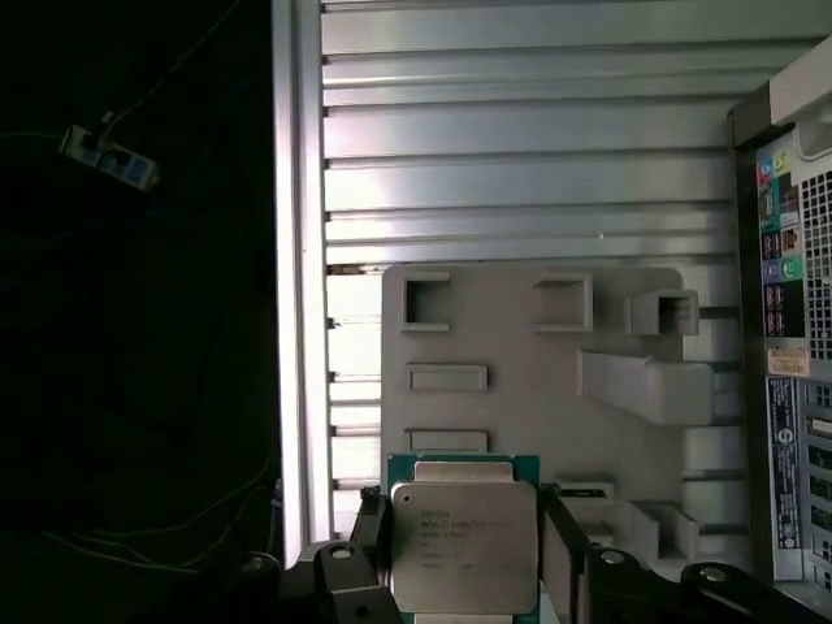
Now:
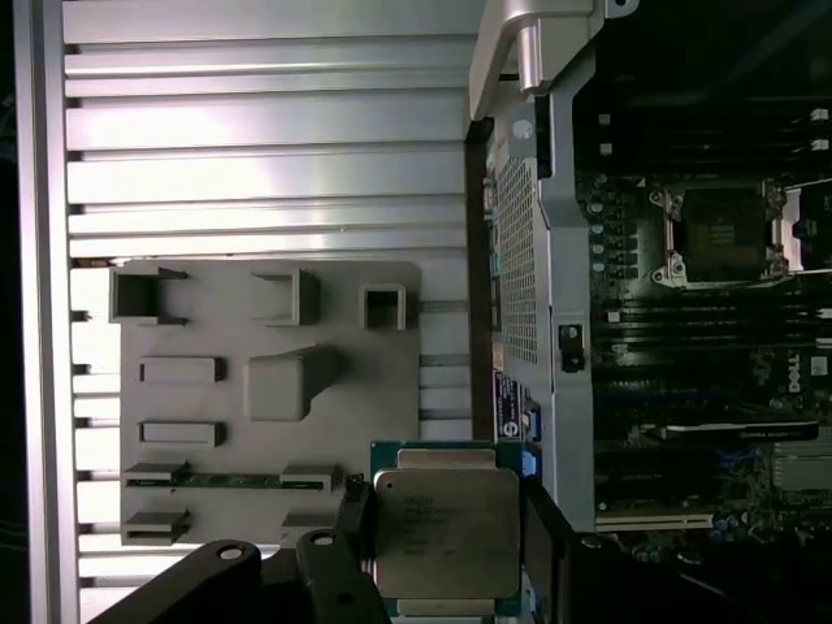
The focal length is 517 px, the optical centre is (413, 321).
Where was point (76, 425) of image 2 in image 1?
[330, 433]
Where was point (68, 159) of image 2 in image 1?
[324, 167]
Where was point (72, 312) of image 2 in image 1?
[327, 319]
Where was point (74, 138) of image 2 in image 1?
[331, 146]
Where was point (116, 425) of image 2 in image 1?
[374, 433]
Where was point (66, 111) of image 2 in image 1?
[324, 119]
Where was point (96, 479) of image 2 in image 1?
[346, 487]
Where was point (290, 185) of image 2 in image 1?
[547, 192]
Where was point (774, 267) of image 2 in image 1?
out of view
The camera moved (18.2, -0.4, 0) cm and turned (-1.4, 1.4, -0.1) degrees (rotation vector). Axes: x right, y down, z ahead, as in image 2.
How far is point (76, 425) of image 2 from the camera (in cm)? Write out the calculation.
Match in image 1: (330, 433)
Lens distortion: small
Corrected for the turn = (330, 433) rotated by (1.4, -1.4, 0.1) degrees = (317, 420)
Shift in x = 317 − 76 = 241 px
Pixels from centre = 317 − 413 = -96 px
Depth = (focal length × move right − pixels from centre × move ahead) ÷ shift = (517 × 18.2 − (-96) × 0) ÷ 241 = (9409.4 − 0) ÷ 241 = 9409.4 ÷ 241 = 39.0 cm
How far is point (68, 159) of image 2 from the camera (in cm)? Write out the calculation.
Match in image 1: (324, 167)
Lens distortion: small
Corrected for the turn = (324, 167) rotated by (1.4, -1.4, 0.1) degrees = (310, 152)
Shift in x = 310 − 68 = 242 px
Pixels from centre = 310 − 413 = -103 px
Depth = (focal length × move right − pixels from centre × move ahead) ÷ shift = (517 × 18.2 − (-103) × 0) ÷ 242 = (9409.4 − 0) ÷ 242 = 9409.4 ÷ 242 = 38.9 cm
